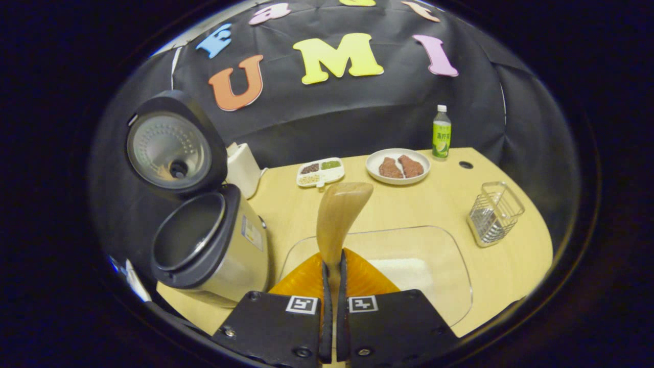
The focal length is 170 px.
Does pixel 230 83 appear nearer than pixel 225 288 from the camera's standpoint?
No

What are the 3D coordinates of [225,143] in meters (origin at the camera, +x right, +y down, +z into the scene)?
(-0.552, -0.259, 0.707)

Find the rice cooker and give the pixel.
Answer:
(209, 245)

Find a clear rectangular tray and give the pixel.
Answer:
(435,255)

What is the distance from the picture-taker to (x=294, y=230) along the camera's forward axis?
370 mm

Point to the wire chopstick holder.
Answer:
(494,213)

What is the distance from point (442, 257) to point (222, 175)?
0.462 metres

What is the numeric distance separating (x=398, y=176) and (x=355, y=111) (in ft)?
1.269

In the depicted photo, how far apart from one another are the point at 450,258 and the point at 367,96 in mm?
691

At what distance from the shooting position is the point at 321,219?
101 millimetres

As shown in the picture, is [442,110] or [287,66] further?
[287,66]

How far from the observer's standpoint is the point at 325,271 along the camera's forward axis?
102 millimetres

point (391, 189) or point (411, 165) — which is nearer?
point (391, 189)

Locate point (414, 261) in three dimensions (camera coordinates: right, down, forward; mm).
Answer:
(150, 149, 232)

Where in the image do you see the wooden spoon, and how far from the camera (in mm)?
(339,216), 98 mm

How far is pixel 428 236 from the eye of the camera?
26.9cm

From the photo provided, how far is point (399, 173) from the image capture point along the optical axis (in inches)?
17.74

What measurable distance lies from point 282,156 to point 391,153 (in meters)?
0.499

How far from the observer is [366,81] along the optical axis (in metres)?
0.542

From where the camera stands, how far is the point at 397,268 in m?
0.233

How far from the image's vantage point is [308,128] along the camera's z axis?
67.7 centimetres
